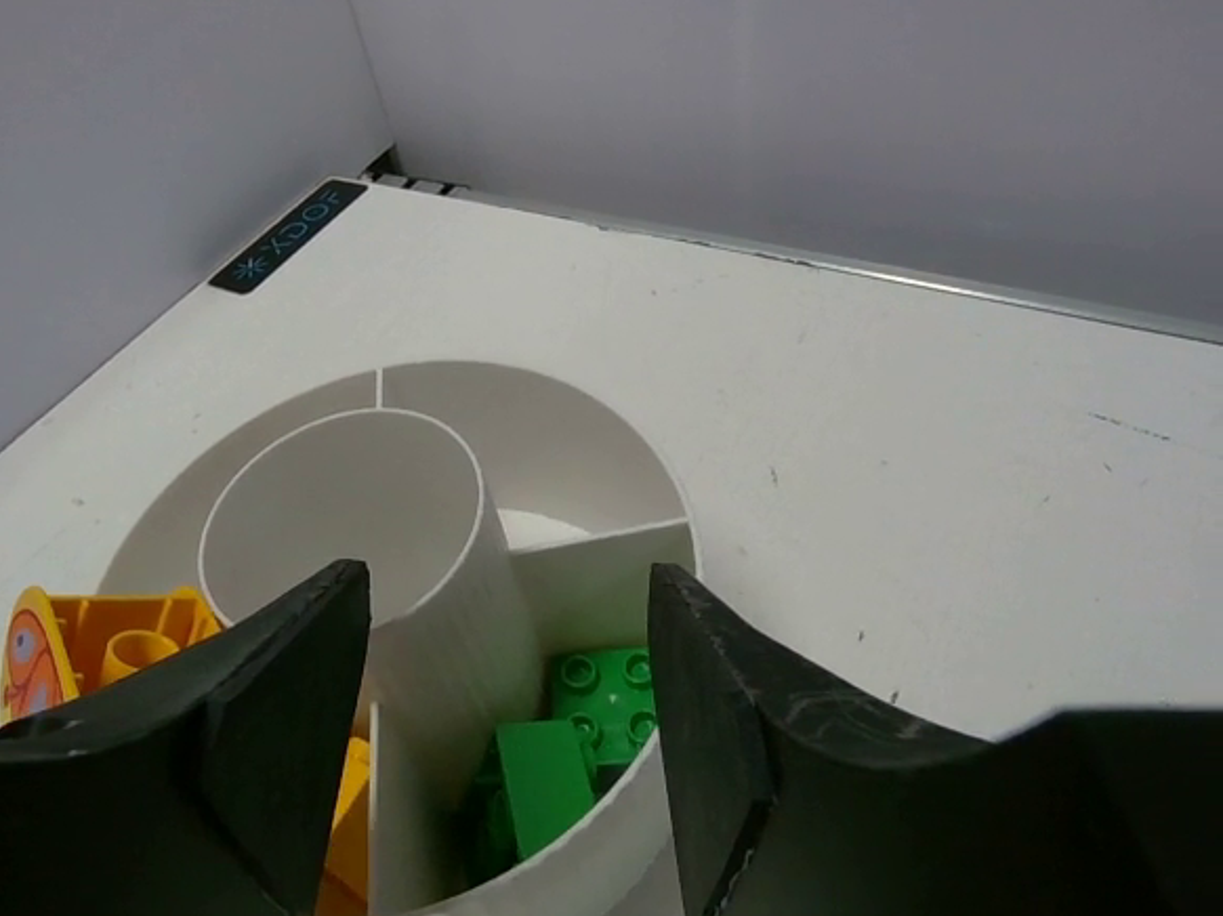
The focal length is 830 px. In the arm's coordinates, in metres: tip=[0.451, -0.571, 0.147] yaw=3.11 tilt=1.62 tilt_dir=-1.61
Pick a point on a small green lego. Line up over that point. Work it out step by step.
Small green lego: at (599, 688)
Spot straight below the gripper: (552, 717)
Offset right in the picture ≈ 0.011 m
Offset up in the picture ≈ 0.013 m
Picture right, in the arm's axes = (cos(yaw), sin(yaw)) = (cos(3.11), sin(3.11)) = (-1.000, 0.032)
Picture up, in the arm's axes = (-sin(yaw), cos(yaw)) = (-0.032, -1.000)
Move = offset right · picture right + offset up · picture up = 0.011 · (-1.000, 0.032) + 0.013 · (-0.032, -1.000) = (-0.011, -0.013) m
New position = tip + move = (0.451, -0.571) + (-0.011, -0.013) = (0.440, -0.584) m
Distance to move = √((-0.011)² + (-0.013)²) = 0.017 m
Lined up before the move (within 0.02 m)? 0.017 < 0.02, so yes
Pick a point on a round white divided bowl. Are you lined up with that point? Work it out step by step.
Round white divided bowl: at (572, 551)
Spot straight below the gripper: (552, 717)
Offset right in the picture ≈ 0.009 m
Offset up in the picture ≈ 0.028 m
Picture right, in the arm's axes = (cos(yaw), sin(yaw)) = (cos(3.11), sin(3.11)) = (-1.000, 0.032)
Picture up, in the arm's axes = (-sin(yaw), cos(yaw)) = (-0.032, -1.000)
Move = offset right · picture right + offset up · picture up = 0.009 · (-1.000, 0.032) + 0.028 · (-0.032, -1.000) = (-0.010, -0.028) m
New position = tip + move = (0.451, -0.571) + (-0.010, -0.028) = (0.441, -0.599) m
Distance to move = √((-0.010)² + (-0.028)²) = 0.030 m
Lined up (within 0.02 m)? 0.030 ≥ 0.02, so no
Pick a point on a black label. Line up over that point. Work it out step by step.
Black label: at (263, 257)
Spot straight below the gripper: (552, 717)
Offset right in the picture ≈ -0.173 m
Offset up in the picture ≈ 0.319 m
Picture right, in the arm's axes = (cos(yaw), sin(yaw)) = (cos(3.11), sin(3.11)) = (-1.000, 0.032)
Picture up, in the arm's axes = (-sin(yaw), cos(yaw)) = (-0.032, -1.000)
Move = offset right · picture right + offset up · picture up = -0.173 · (-1.000, 0.032) + 0.319 · (-0.032, -1.000) = (0.163, -0.325) m
New position = tip + move = (0.451, -0.571) + (0.163, -0.325) = (0.614, -0.896) m
Distance to move = √(0.163² + (-0.325)²) = 0.364 m
Lined up before the move (within 0.02 m)? 0.364 ≥ 0.02, so no
